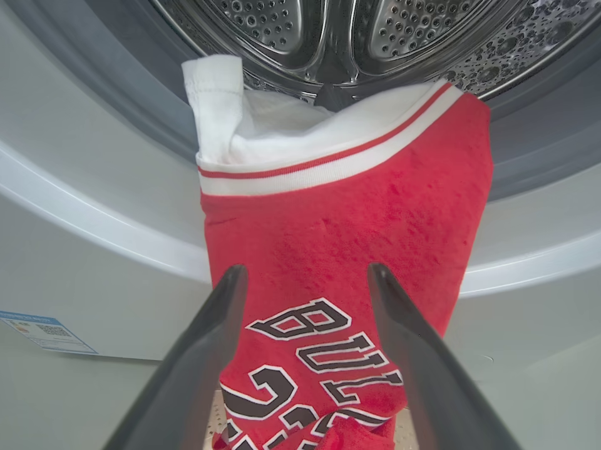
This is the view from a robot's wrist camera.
Q1. Is point (x=524, y=281) or is point (x=325, y=315) the farther one from the camera? Tell me briefly.
A1. Of point (x=524, y=281) and point (x=325, y=315), the one farther from the camera is point (x=524, y=281).

Q2. Is point (x=599, y=133) or is point (x=564, y=246) the farther one from the camera? Tell me briefly.
A2. Of point (x=599, y=133) and point (x=564, y=246), the one farther from the camera is point (x=564, y=246).

Q3. Is point (x=527, y=269) or is point (x=256, y=320) the farther one from the camera? Tell me briefly.
A3. Of point (x=527, y=269) and point (x=256, y=320), the one farther from the camera is point (x=527, y=269).

Q4. Judge whether point (x=284, y=75) lies more than 200mm away from the camera.
A4. Yes

